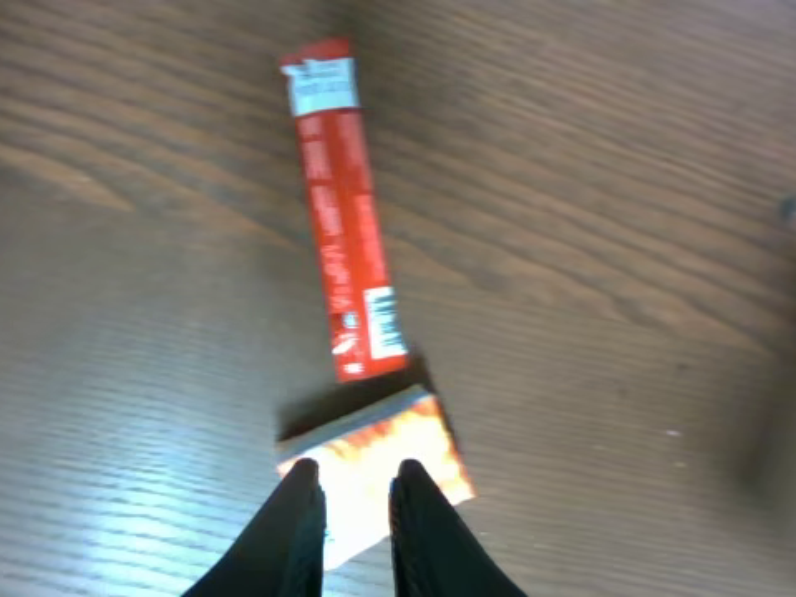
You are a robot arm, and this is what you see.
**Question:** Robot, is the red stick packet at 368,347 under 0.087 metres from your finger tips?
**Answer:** No

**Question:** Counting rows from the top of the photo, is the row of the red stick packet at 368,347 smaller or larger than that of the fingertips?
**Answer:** Smaller

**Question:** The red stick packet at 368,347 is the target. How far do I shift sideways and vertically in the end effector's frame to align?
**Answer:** 0.008 metres to the right / 0.057 metres down

